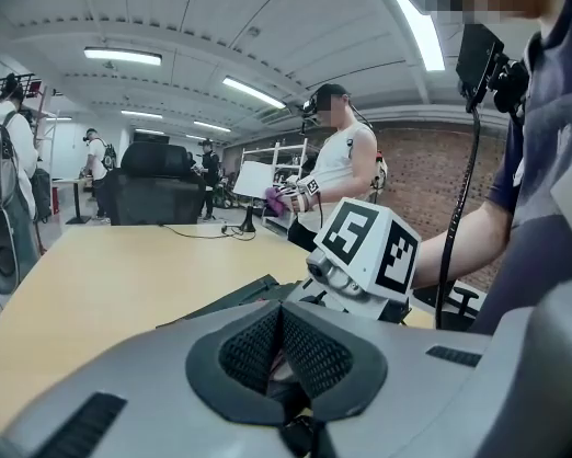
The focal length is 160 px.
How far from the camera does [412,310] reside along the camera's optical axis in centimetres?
42.4

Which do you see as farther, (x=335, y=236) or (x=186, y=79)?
(x=186, y=79)

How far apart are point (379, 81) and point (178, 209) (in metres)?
3.061

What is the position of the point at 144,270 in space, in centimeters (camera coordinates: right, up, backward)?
(-38.6, -11.8, -36.1)

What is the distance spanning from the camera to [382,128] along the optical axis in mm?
2457

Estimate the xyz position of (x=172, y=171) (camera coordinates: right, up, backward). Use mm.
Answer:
(-571, 287, -702)

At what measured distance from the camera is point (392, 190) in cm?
247.3

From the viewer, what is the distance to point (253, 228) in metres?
0.895

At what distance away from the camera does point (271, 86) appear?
8.091ft

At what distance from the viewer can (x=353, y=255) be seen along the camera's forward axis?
0.126 m

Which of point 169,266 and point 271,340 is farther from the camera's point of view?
point 169,266

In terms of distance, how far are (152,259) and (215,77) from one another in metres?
3.639

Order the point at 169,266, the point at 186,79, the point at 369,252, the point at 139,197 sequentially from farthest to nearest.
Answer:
the point at 186,79 > the point at 139,197 > the point at 169,266 > the point at 369,252

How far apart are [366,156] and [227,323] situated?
778 millimetres

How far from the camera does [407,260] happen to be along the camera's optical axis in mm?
122

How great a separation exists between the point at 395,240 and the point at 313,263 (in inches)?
3.04

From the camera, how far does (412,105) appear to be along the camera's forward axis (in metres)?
1.730

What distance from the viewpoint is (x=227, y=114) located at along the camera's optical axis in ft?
12.765

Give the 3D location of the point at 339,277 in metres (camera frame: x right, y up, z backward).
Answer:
(0.048, -0.044, -0.144)

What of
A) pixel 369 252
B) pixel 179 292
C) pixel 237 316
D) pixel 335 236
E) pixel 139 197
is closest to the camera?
pixel 237 316

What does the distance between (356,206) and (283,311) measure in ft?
0.357

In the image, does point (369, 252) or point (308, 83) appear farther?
point (308, 83)

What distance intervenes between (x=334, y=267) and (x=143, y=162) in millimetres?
933
